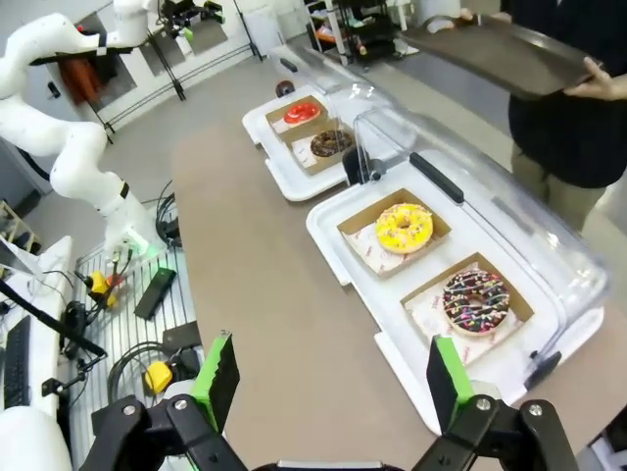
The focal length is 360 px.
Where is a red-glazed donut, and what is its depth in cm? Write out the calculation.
Location: (304, 112)
Edge pixels: (284, 116), (319, 109)
Apparent size = √((319 - 284)² + (116 - 109)²) = 36 px
Actual size ≈ 9.1 cm
Distance = focal length × actual size / apparent size = 360 × 9.1 / 36 = 91.0 cm
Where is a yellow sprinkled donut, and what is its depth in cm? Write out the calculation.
Location: (406, 225)
Edge pixels: (376, 228), (432, 228)
Apparent size = 432 - 376 = 56 px
Actual size ≈ 9.0 cm
Distance = focal length × actual size / apparent size = 360 × 9.0 / 56 = 57.9 cm
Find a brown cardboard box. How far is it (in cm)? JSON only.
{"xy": [386, 264], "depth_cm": 55.4}
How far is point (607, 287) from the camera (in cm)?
28.3
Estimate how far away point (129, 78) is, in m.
3.570
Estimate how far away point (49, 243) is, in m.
2.729
